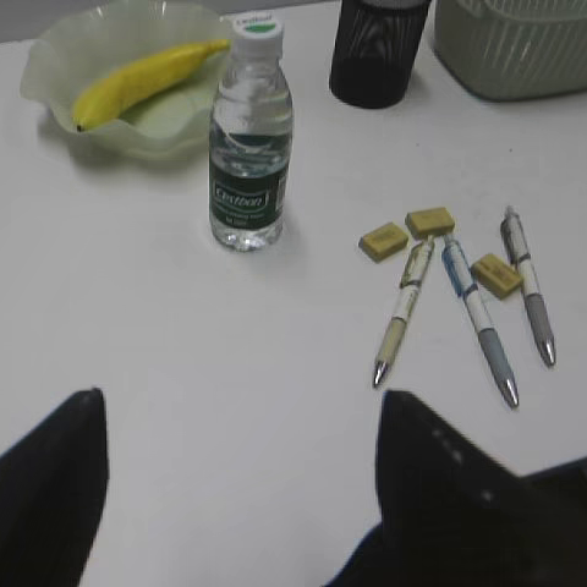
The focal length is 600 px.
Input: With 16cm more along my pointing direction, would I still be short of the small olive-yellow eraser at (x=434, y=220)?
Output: yes
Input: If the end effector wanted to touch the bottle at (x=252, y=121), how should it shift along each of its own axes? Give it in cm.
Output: 1.2 right; 2.7 up; 29.7 forward
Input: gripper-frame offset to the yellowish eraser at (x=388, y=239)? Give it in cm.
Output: 12.0 right; 6.8 down; 34.6 forward
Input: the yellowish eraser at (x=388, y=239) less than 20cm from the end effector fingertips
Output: no
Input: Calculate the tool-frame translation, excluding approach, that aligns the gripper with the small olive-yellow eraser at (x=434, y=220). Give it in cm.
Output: 16.0 right; 5.8 down
